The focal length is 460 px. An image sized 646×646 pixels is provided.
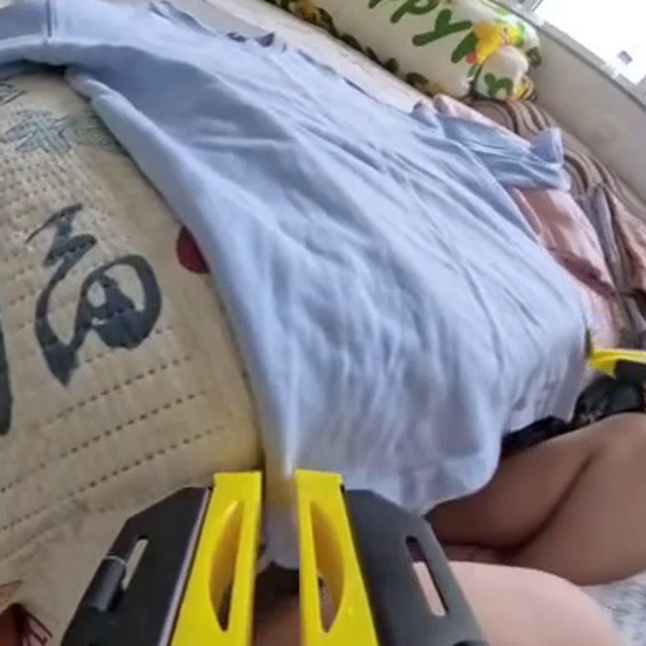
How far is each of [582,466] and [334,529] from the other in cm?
43.0

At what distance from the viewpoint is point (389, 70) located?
1551mm

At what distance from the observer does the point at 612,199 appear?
3.182 ft

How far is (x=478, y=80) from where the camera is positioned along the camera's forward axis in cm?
148.3

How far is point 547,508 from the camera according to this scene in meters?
0.426

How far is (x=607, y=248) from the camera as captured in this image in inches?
34.78

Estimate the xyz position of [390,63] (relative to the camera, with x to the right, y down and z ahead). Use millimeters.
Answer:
(240, -908, 1535)

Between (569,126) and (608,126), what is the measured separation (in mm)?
157

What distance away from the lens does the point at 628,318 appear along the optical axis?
807 mm

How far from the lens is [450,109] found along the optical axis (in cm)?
83.9

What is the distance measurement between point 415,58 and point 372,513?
1696 mm

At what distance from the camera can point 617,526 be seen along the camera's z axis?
0.376m

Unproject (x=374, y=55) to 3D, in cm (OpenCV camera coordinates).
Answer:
(18.9, -95.2, 155.5)

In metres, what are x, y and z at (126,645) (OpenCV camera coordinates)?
(-0.032, 0.051, 0.059)

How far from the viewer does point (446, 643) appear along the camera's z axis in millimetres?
64
